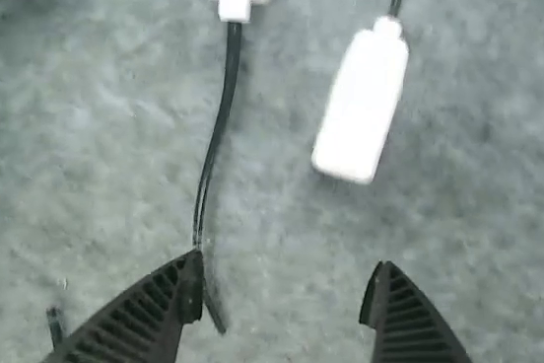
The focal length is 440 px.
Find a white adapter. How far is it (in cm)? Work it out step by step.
Position in the image: (366, 91)
Opposite edges: (338, 177), (390, 16)
Span in the image = sqrt((390 - 338)**2 + (177 - 16)**2) = 169 px
Physical span ~ 6.2 cm
Distance from the camera = focal length * physical span / span in the image = 440 * 6.2 / 169 = 16.1 cm
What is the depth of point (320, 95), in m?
0.185
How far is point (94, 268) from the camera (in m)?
0.193
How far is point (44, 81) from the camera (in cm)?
18.2
